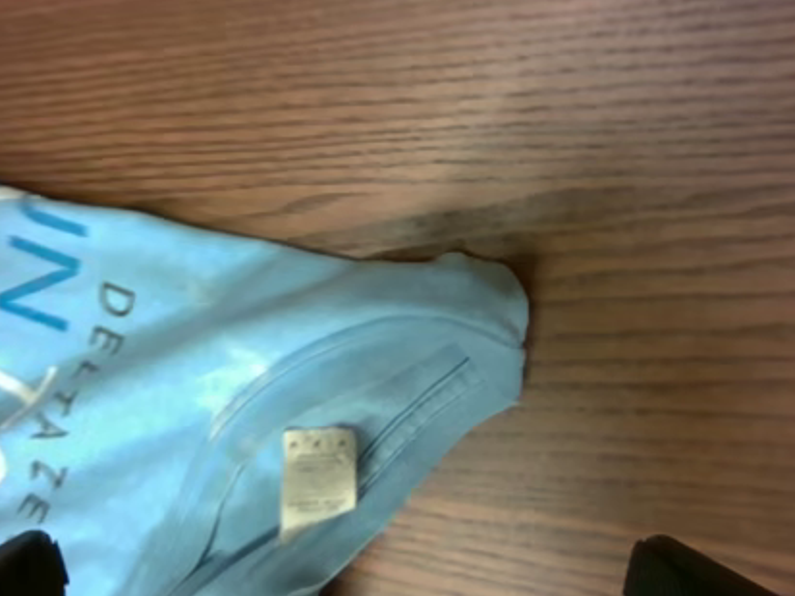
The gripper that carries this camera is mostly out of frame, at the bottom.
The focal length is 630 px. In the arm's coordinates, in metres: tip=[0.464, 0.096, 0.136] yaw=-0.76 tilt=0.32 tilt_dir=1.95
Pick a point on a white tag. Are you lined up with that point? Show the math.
White tag: at (321, 448)
Where the gripper would land: (452, 338)
Offset right in the image ≈ -0.045 m
Offset up in the image ≈ -0.044 m
Image right, in the arm's axes = (cos(yaw), sin(yaw)) = (cos(-0.76), sin(-0.76)) = (0.725, -0.689)
Image up, in the arm's axes = (-sin(yaw), cos(yaw)) = (0.689, 0.725)
Move = offset right × image right + offset up × image up = -0.045 × (0.725, -0.689) + (-0.044) × (0.689, 0.725) = (-0.063, -0.001) m
New position = tip + move = (0.464, 0.096) + (-0.063, -0.001) = (0.401, 0.095) m
Distance to move = √((-0.063)² + (-0.001)²) = 0.063 m
Lined up (within 0.02 m)? 0.063 ≥ 0.02, so no
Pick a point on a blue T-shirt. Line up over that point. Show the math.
Blue T-shirt: at (137, 340)
Where the gripper would land: (452, 338)
Offset right in the image ≈ -0.124 m
Offset up in the image ≈ -0.013 m
Image right, in the arm's axes = (cos(yaw), sin(yaw)) = (cos(-0.76), sin(-0.76)) = (0.725, -0.689)
Image up, in the arm's axes = (-sin(yaw), cos(yaw)) = (0.689, 0.725)
Move = offset right × image right + offset up × image up = -0.124 × (0.725, -0.689) + (-0.013) × (0.689, 0.725) = (-0.099, 0.076) m
New position = tip + move = (0.464, 0.096) + (-0.099, 0.076) = (0.365, 0.172) m
Distance to move = √((-0.099)² + 0.076²) = 0.125 m
Lined up already (within 0.02 m)? 0.125 ≥ 0.02, so no
